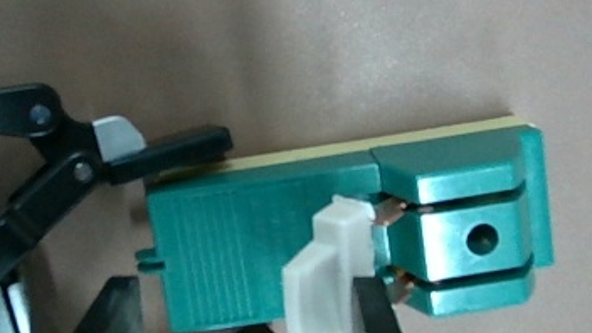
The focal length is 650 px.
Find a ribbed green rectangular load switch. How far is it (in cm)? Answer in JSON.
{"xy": [459, 229], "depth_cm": 17.6}
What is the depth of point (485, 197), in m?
0.179
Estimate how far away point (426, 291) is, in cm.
18.0
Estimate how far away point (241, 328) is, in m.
0.223
